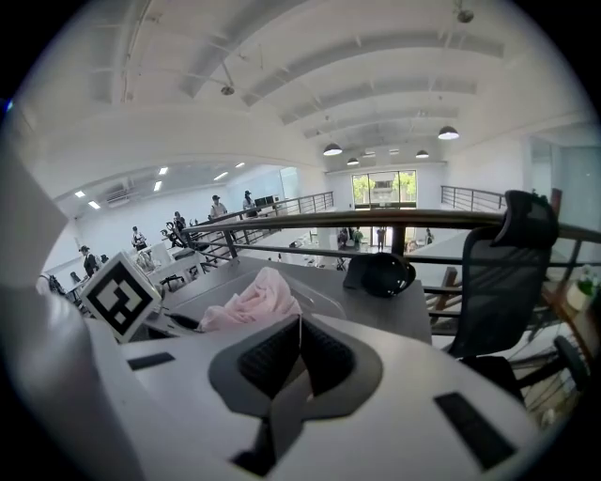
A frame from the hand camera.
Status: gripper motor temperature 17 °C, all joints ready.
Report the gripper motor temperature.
The gripper motor temperature is 17 °C.

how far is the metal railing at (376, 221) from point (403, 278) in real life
about 0.30 metres

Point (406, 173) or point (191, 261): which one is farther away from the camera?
point (406, 173)

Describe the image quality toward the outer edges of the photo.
Dark corners with strong fisheye distortion.

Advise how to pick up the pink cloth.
Pinch a raised fold gently and lift it slowly so it doesn't snag.

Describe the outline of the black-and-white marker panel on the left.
It is a square, tilted so that it looks like a diamond.

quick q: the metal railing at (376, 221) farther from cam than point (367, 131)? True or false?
false

